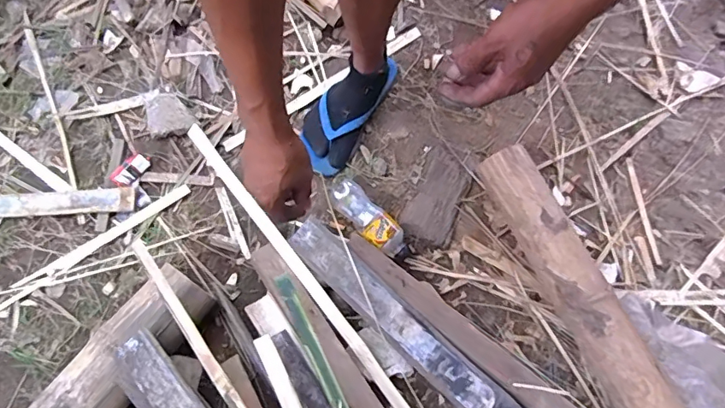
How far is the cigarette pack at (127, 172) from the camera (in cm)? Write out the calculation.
Endpoints: (116, 186), (148, 157)
Real span: about 7.8 cm
Span in pixels = sqrt((148 - 116)^2 + (186 - 157)^2) = 43 px
Focal length: about 490 px
Distance from the camera = focal length * real span / span in pixels = 490 * 7.8 / 43 = 88.9 cm
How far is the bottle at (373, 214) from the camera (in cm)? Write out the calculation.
Endpoints: (332, 184), (405, 253)
Real span: about 17.5 cm
Span in pixels = sqrt((405 - 332)^2 + (253 - 184)^2) = 100 px
Distance from the camera = focal length * real span / span in pixels = 490 * 17.5 / 100 = 85.8 cm
